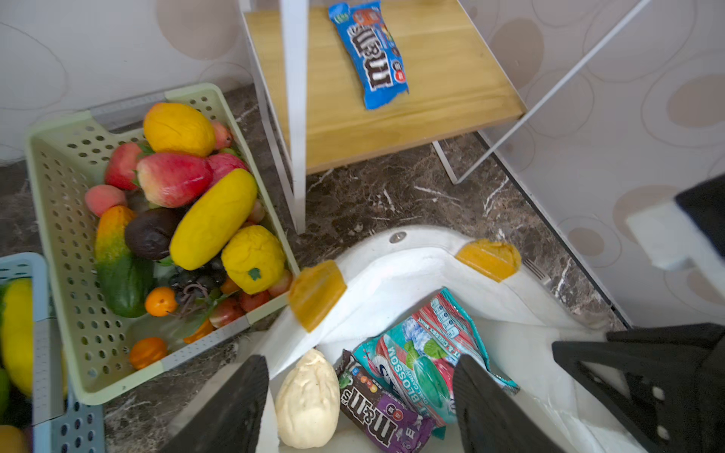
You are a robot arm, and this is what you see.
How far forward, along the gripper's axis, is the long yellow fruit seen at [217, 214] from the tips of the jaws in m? 0.195 m
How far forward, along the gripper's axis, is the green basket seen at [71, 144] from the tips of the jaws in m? 0.265 m
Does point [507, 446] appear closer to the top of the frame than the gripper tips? No
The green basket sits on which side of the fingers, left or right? Left
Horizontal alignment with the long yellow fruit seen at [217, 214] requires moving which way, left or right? Left
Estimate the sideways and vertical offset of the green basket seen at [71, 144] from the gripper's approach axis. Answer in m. Left by 0.351 m, then up by 0.034 m
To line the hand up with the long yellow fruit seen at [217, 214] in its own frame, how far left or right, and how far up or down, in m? Left by 0.152 m, then down by 0.025 m
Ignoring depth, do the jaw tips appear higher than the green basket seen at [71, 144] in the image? No
